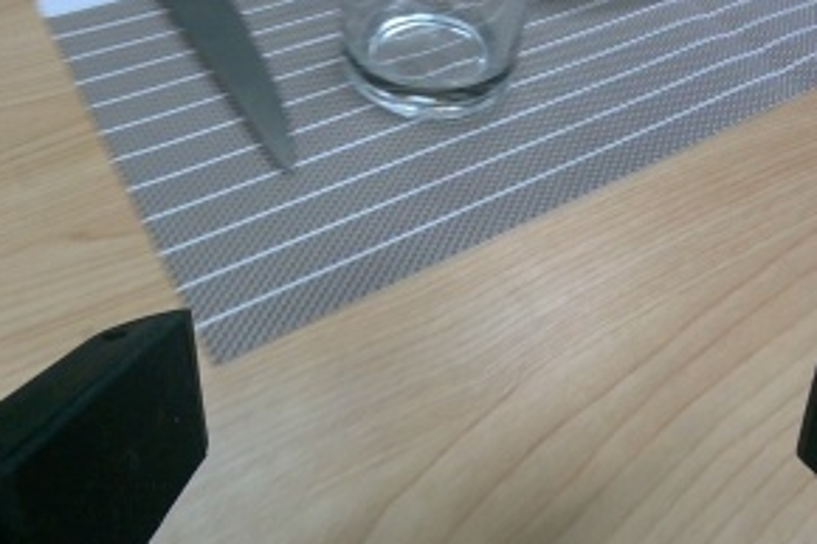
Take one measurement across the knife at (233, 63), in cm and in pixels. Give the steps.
True size ≈ 1.6 cm
Endpoints: (216, 76), (255, 48)
Size in pixels = √((255 - 216)² + (76 - 48)²) = 48 px
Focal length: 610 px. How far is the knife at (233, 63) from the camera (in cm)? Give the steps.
Distance = focal length · true size / size in pixels = 610 · 1.6 / 48 = 20.3 cm
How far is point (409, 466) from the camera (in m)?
0.138
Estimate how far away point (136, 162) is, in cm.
17.8
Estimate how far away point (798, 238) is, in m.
0.183
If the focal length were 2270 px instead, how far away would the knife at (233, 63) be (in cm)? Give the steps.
Distance = focal length · true size / size in pixels = 2270 · 1.6 / 48 = 75.7 cm
